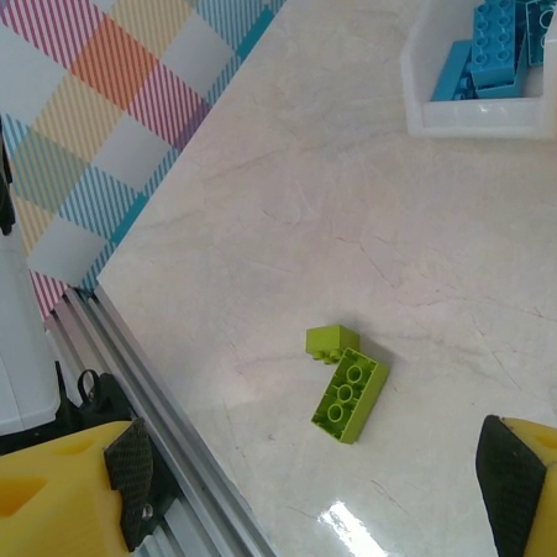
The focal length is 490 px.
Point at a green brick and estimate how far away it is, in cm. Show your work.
Position in the image: (342, 411)
Edge pixels: (332, 435), (368, 359)
Size in pixels = sqrt((368 - 332)**2 + (435 - 359)**2) = 84 px
True size ~ 6.2 cm
Distance from the camera = focal length * true size / size in pixels = 490 * 6.2 / 84 = 36.2 cm
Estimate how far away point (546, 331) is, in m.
0.317
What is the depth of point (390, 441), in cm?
34.9
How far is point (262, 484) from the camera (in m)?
0.398
